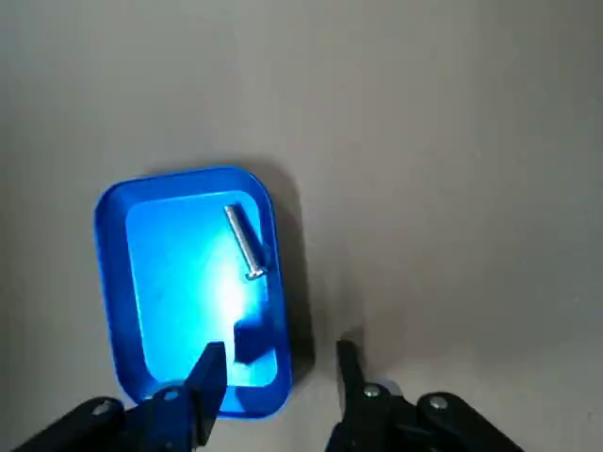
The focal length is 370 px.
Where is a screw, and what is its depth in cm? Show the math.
Position in the image: (233, 212)
Opposite edges: (228, 206), (257, 277)
Span in pixels = √((257 − 228)² + (277 − 206)²) = 77 px
Physical span ≈ 3.3 cm
Distance = focal length × physical span ÷ span in pixels = 370 × 3.3 ÷ 77 = 15.9 cm
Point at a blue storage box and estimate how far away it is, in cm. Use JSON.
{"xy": [176, 287], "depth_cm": 17.2}
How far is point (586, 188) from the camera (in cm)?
12.6
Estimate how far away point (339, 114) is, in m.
0.147
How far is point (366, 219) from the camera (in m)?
0.148
